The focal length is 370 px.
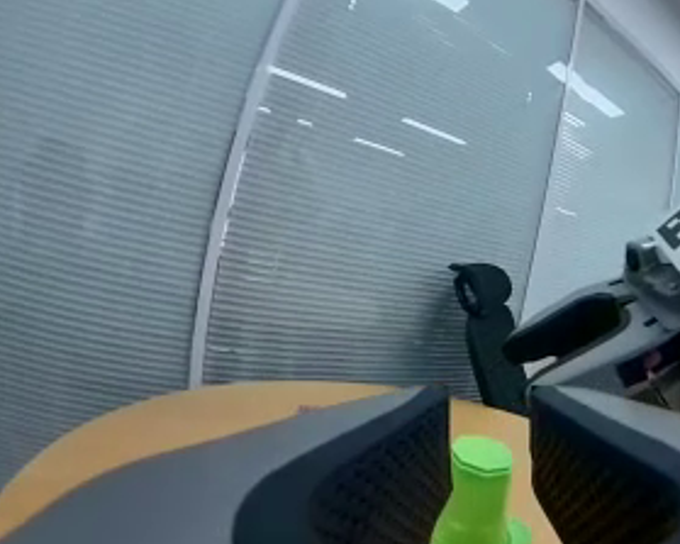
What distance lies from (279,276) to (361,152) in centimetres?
41.0

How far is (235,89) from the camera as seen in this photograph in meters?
0.92

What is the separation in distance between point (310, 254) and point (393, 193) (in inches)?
11.63

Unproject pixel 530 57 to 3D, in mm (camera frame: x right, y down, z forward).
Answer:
(656, -807, 1089)

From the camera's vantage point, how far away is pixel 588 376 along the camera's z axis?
0.583ft

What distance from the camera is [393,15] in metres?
0.95

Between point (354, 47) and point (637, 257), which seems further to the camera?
point (354, 47)

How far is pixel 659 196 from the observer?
1447 mm

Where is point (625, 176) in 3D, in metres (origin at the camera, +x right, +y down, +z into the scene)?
(1.324, -0.436, 1.339)

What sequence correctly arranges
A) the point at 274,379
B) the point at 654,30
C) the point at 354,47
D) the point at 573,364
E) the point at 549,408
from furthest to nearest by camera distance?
the point at 654,30, the point at 274,379, the point at 354,47, the point at 573,364, the point at 549,408

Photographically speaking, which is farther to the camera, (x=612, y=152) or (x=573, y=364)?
(x=612, y=152)

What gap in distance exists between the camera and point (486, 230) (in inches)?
46.52

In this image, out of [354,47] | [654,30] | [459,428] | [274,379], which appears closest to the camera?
[459,428]

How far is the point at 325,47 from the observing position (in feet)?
3.09

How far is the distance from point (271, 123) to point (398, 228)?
462mm

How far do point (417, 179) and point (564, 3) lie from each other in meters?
1.05

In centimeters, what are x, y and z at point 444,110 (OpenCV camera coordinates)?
(30.4, -50.8, 105.8)

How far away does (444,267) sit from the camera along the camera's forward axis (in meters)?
1.17

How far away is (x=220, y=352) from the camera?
1052mm

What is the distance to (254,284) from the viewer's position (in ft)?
3.41

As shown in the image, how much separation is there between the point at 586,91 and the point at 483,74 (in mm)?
566

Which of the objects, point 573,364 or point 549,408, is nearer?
point 549,408

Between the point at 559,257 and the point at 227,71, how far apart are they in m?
1.32
